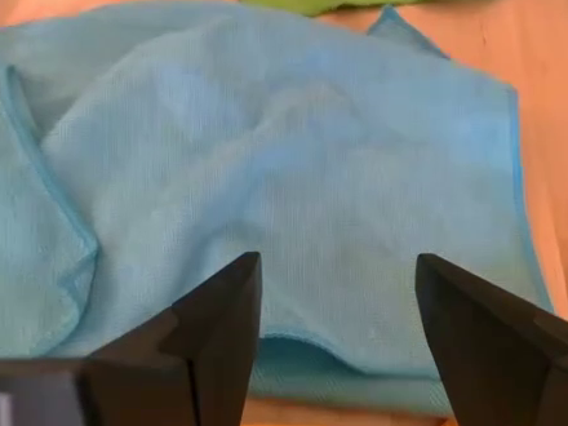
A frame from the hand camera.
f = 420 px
Let me know the depth of point (211, 178). Measure in cm. Number only.
22.9
Let me know the depth of the blue towel located at (279, 169). Measure in cm. Number only.
24.3
Let me know the depth of point (199, 368). Measure in cm. Number only.
6.2
Let me know the depth of point (253, 285). Measure in cm. Number only.
9.2
Let me know the depth of point (304, 72). Measure in cm. Number only.
27.9
Let me know the depth of point (473, 318). Measure in cm. Number only.
8.2
I'd like to know the distance between point (231, 418) and the blue towel located at (279, 169). Measure in cm. Number only.
17.5
need distance point (253, 285) to point (304, 72)
Measure in cm. Number only.
21.7
